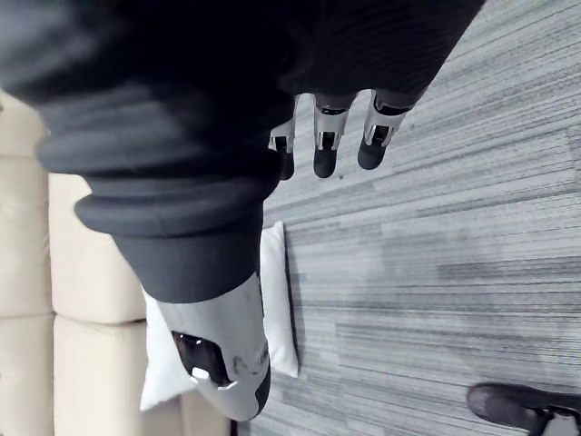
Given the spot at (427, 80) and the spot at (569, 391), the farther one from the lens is the spot at (569, 391).
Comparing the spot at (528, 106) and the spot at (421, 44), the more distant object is the spot at (528, 106).
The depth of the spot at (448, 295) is 52.3 cm.
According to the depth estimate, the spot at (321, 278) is 70.2 cm from the camera.
